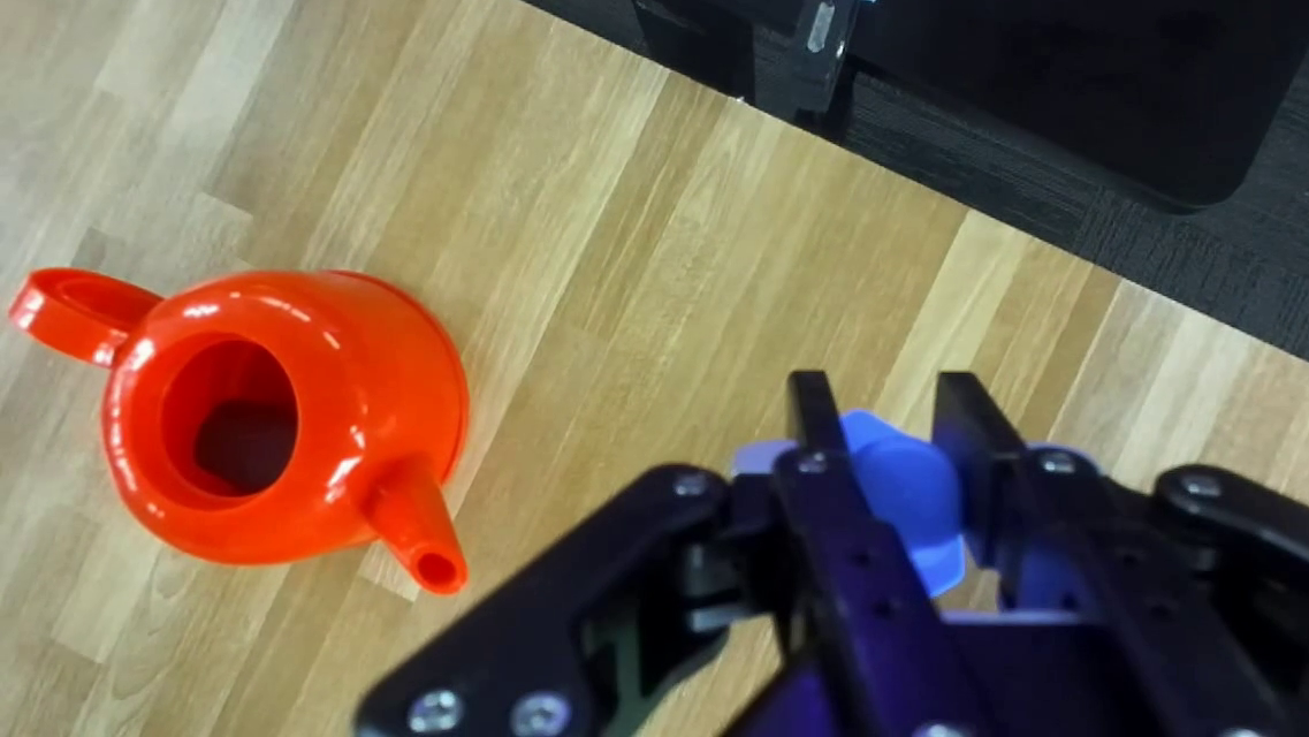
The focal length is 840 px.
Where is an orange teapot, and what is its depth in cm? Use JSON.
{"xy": [357, 393], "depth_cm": 28.2}
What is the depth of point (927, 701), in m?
0.07
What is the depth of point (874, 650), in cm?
8.0
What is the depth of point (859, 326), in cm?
35.1
